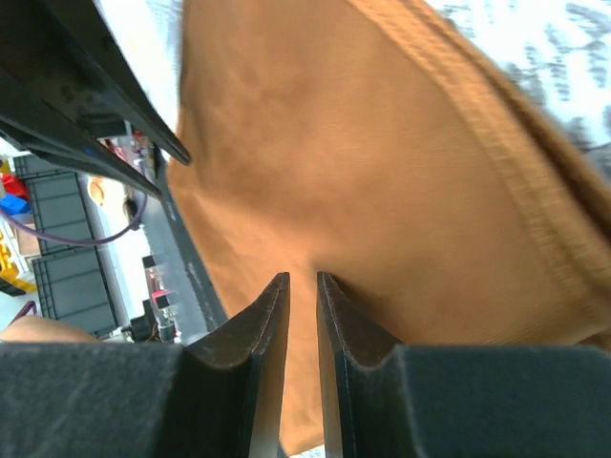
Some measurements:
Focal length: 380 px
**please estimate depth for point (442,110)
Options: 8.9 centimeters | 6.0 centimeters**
8.9 centimeters

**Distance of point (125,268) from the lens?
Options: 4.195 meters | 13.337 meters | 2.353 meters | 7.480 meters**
2.353 meters

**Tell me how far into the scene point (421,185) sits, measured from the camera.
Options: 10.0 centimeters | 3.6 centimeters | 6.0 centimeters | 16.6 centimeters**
10.0 centimeters

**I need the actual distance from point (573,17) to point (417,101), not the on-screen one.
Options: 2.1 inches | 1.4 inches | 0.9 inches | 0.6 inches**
1.4 inches

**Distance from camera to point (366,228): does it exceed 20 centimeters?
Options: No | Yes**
No

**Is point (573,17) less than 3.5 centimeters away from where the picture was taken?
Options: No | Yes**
No

